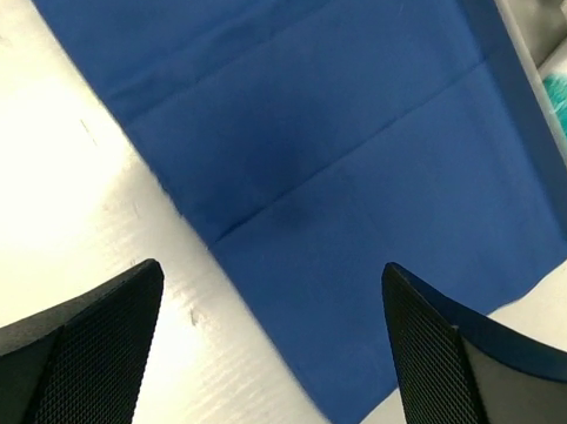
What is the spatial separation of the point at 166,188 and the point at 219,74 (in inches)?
2.30

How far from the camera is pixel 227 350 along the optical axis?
9.40 inches

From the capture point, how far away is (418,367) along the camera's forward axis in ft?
0.353

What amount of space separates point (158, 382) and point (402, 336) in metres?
0.156

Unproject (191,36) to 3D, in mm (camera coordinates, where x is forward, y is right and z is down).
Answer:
(207, -42, -79)

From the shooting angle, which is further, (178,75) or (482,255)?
(482,255)

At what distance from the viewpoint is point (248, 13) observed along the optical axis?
211 mm

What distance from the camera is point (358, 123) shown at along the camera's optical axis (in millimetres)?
230

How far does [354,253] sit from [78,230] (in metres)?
0.136

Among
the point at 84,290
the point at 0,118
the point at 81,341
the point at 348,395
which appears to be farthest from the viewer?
the point at 348,395

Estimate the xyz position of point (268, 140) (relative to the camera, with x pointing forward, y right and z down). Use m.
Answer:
(0.223, -0.007, -0.035)

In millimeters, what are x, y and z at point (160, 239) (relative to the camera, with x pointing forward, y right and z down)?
(221, -59, 13)

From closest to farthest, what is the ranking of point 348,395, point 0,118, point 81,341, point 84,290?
point 81,341
point 0,118
point 84,290
point 348,395

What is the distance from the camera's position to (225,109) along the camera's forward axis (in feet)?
0.709

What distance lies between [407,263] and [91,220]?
0.163 meters

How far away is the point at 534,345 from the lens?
0.082 metres

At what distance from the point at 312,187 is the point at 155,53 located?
96 mm

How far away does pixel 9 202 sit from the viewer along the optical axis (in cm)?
20.5

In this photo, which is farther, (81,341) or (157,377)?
(157,377)

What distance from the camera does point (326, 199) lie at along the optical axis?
0.767 feet

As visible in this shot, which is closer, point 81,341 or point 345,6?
point 81,341

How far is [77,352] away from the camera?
0.298ft
